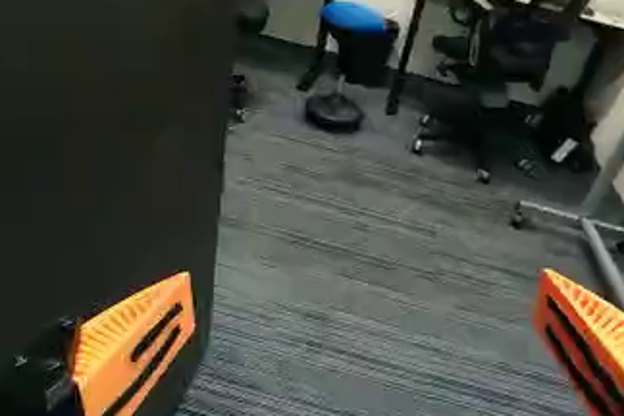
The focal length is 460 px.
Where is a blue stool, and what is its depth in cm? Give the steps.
Location: (364, 35)
Edges: (325, 127), (365, 5)
Size in pixels = √((365 - 325)² + (127 - 5)²) = 128 px
True size ≈ 63.0 cm
Depth = focal length · true size / size in pixels = 460 · 63.0 / 128 = 226.4 cm
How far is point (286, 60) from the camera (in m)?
3.25
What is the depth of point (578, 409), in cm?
124.6
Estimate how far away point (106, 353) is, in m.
0.13
